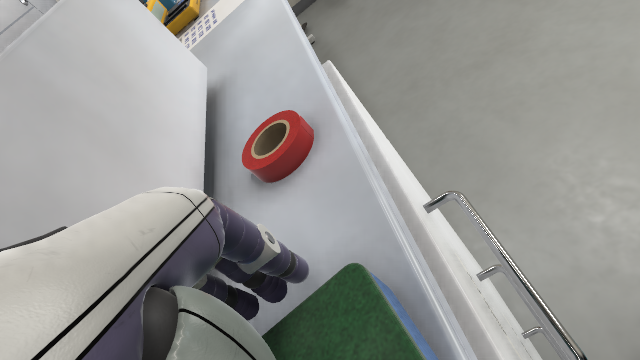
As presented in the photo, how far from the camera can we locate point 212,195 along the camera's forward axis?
35.8 cm

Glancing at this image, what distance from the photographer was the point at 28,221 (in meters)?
0.18

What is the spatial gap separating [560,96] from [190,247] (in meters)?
1.46

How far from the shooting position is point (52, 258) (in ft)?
0.21

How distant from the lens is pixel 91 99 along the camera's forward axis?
26.6cm

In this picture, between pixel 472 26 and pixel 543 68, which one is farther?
pixel 472 26

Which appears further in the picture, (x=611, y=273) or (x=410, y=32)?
(x=410, y=32)

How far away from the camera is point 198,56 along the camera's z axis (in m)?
0.67

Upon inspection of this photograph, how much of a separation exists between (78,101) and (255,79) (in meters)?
0.23

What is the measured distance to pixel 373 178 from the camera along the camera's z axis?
0.25 meters

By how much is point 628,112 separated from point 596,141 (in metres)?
0.12

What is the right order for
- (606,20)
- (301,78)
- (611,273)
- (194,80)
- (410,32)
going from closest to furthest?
(301,78)
(194,80)
(611,273)
(606,20)
(410,32)

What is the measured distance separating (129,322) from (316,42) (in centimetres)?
272.1

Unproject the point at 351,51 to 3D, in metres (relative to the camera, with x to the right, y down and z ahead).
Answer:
(0.186, -0.757, 2.259)

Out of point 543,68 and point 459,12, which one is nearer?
point 543,68

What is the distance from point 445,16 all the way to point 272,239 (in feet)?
6.69

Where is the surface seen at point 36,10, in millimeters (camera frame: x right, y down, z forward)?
(-290, -173, 392)

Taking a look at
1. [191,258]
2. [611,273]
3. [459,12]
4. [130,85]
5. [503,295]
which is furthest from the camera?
[459,12]

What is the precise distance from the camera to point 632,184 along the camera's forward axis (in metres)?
0.99

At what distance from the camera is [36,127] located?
0.21 meters

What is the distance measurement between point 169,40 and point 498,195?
1.06 m

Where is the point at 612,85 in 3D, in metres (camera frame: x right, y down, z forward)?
(0.903, -0.292, 1.184)

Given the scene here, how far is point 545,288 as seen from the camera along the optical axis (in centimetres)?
97.3
